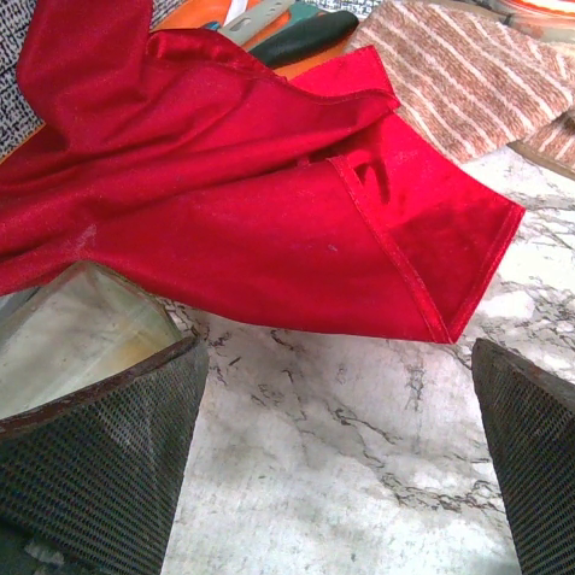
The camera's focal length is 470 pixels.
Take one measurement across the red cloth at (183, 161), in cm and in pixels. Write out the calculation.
True size ≈ 29.8 cm
Endpoints: (19, 147), (487, 188)
Size in the image = √((487 - 19)² + (188 - 147)²) = 470 px
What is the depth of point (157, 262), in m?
0.21
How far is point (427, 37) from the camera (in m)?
0.32
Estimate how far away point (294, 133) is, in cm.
28.5
